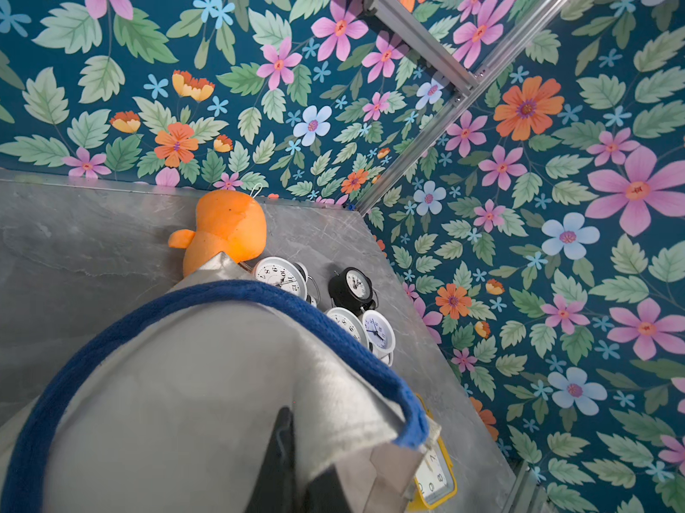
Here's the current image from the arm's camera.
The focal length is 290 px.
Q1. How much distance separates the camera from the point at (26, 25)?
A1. That's 26cm.

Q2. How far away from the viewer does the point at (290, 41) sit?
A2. About 43cm.

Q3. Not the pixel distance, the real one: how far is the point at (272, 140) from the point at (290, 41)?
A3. Roughly 17cm in a straight line.

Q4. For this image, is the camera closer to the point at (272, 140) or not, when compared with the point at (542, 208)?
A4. yes

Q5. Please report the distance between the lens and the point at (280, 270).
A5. That's 48cm.

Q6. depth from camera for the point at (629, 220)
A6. Roughly 58cm.

